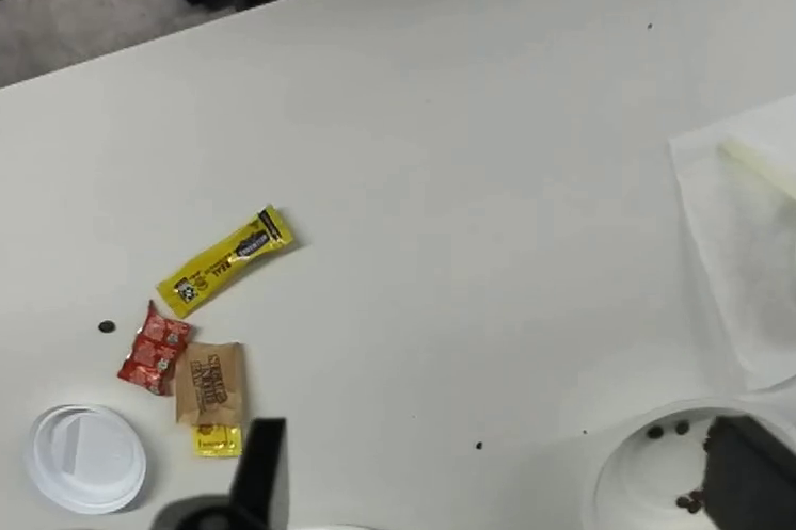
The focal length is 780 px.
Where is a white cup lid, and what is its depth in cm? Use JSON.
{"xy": [94, 460], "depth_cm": 60.6}
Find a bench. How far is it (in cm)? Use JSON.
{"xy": [456, 238], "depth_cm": 52.5}
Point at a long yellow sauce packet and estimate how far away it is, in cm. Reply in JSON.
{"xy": [227, 263], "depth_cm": 53.5}
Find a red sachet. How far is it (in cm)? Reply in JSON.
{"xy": [156, 351], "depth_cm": 56.4}
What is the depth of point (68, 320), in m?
0.572
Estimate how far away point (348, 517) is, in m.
0.609
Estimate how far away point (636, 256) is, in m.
0.520
